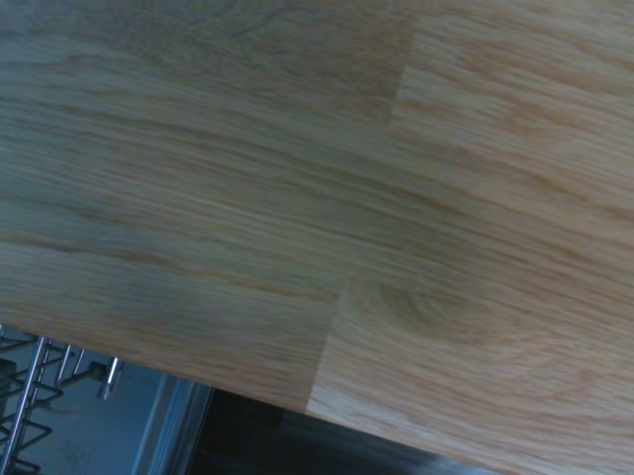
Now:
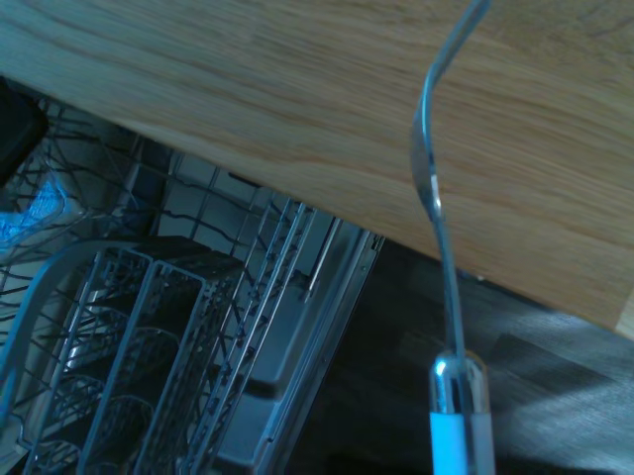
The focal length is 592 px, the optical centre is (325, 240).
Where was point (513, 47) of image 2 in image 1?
[141, 56]
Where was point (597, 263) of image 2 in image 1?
[280, 325]
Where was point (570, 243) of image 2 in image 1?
[242, 303]
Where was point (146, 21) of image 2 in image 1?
out of view
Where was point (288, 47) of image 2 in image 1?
out of view
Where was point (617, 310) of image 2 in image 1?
[312, 384]
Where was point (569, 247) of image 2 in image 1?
[241, 308]
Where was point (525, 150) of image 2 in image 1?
[172, 187]
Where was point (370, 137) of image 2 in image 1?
out of view
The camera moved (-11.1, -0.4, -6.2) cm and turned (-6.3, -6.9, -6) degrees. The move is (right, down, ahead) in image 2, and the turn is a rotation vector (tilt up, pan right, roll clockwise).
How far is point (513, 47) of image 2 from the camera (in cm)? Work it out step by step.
Match in image 1: (141, 56)
Lens distortion: small
With the camera's turn undone = (141, 56) rotated by (6.3, 6.9, 6) degrees = (234, -27)
Disparity in x = 234 - 513 = -279 px
Pixels from centre = 234 - 325 = -91 px
Depth = (focal length * move right - pixels from centre * move ahead) / disparity = (592 * (-11.1) - (-91) * (-6.2)) / (-279) = (-6571.2 - 564.2) / (-279) = -7135.4 / (-279) = 25.6 cm
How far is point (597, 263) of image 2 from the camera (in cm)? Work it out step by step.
Match in image 1: (280, 325)
Lens distortion: small
With the camera's turn undone = (280, 325) rotated by (6.3, 6.9, 6) degrees = (346, 258)
Disparity in x = 346 - 597 = -251 px
Pixels from centre = 346 - 325 = 21 px
Depth = (focal length * move right - pixels from centre * move ahead) / disparity = (592 * (-11.1) - 21 * (-6.2)) / (-251) = (-6571.2 - (-130.2)) / (-251) = -6441 / (-251) = 25.7 cm
